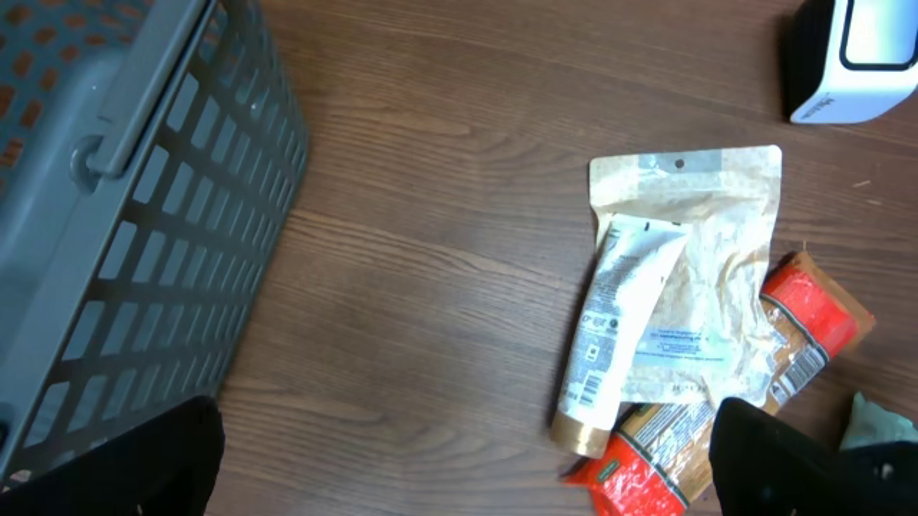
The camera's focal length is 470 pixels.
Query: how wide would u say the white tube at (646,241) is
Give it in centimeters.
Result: 5.0 cm
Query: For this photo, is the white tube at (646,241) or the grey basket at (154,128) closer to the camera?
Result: the grey basket
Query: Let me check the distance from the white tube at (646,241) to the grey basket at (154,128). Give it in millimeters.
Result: 365 mm
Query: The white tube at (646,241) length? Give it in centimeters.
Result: 21.2 cm
